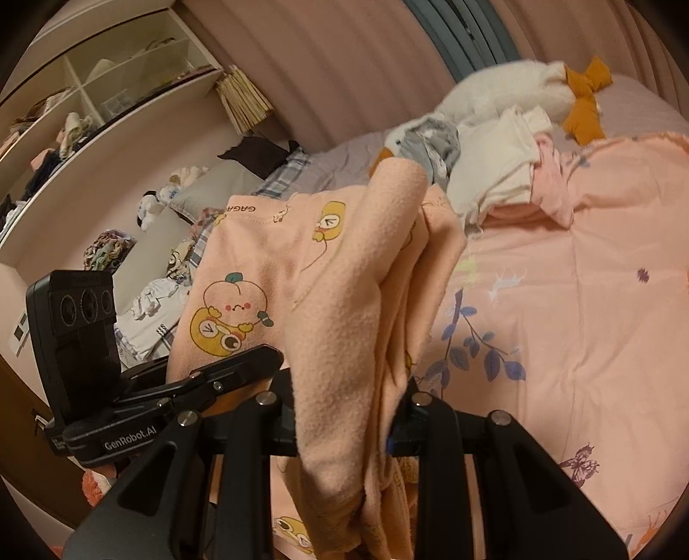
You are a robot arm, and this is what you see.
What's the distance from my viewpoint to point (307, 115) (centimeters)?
136.8 centimeters
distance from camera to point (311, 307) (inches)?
2.8 inches
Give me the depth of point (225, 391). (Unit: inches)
4.7 inches
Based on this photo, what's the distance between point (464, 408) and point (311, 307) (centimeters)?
31.4 centimeters
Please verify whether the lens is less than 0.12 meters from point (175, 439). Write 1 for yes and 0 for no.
1
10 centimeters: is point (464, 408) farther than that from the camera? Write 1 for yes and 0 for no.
1
